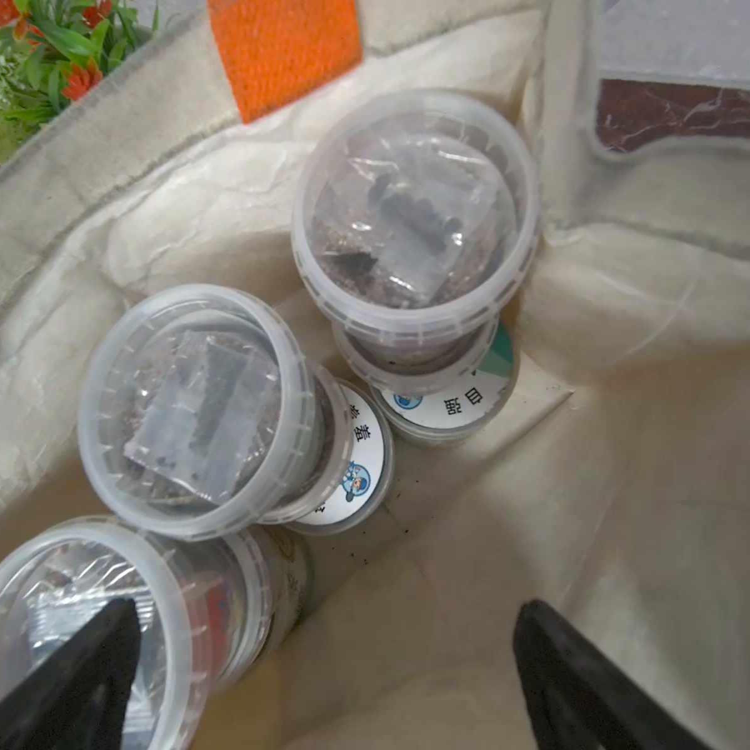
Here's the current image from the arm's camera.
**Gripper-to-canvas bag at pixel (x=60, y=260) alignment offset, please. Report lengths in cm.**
left 9.3 cm, then up 5.6 cm

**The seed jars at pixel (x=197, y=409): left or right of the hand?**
left

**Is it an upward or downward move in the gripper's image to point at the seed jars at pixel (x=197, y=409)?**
up

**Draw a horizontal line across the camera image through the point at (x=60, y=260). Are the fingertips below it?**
yes

